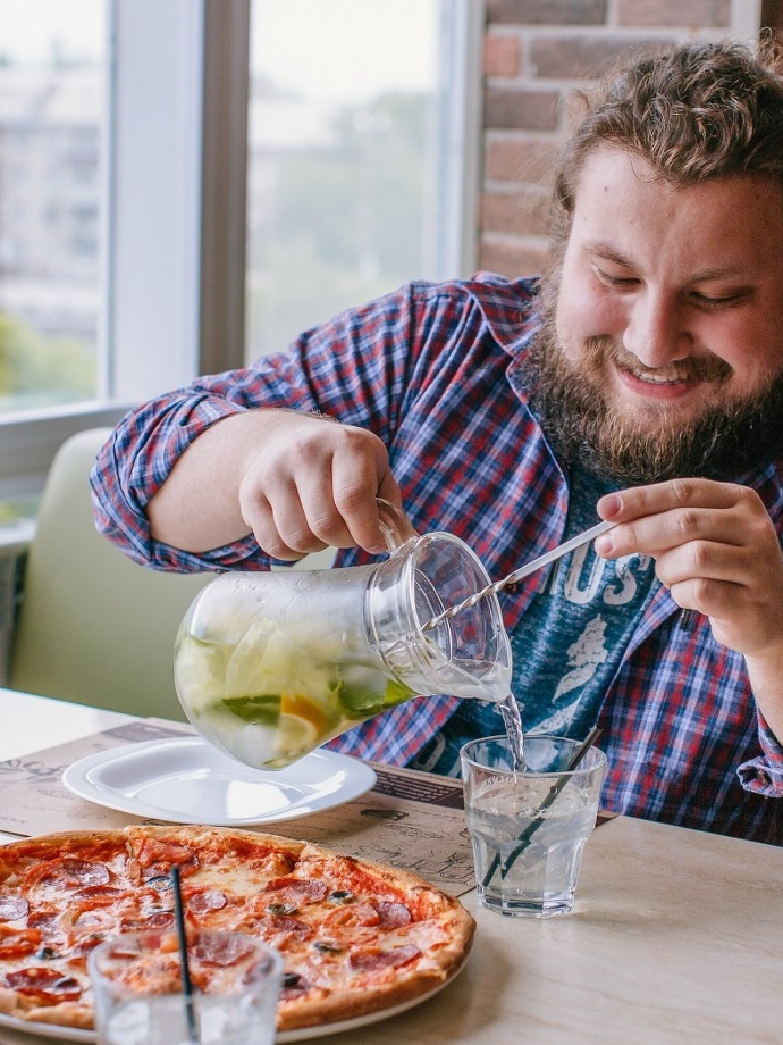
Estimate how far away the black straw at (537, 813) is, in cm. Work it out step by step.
Endpoints: (595, 726), (487, 885)
Physical span ≈ 12.6 cm
Span in the image = √((595 − 487)² + (885 − 726)²) = 192 px
Focal length ≈ 1680 px
Distance from the camera = focal length × physical span / span in the image = 1680 × 12.6 / 192 = 110.2 cm
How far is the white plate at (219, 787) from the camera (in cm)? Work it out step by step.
Endpoints: (63, 773), (367, 791)
Physical span ≈ 24.0 cm
Span in the image = √((367 − 63)² + (791 − 773)²) = 305 px
Distance from the camera = focal length × physical span / span in the image = 1680 × 24.0 / 305 = 132.2 cm
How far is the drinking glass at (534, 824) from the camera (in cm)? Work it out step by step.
Endpoints: (528, 733), (528, 916)
Physical span ≈ 12.1 cm
Span in the image = 916 − 733 = 183 px
Distance from the camera = focal length × physical span / span in the image = 1680 × 12.1 / 183 = 111.1 cm
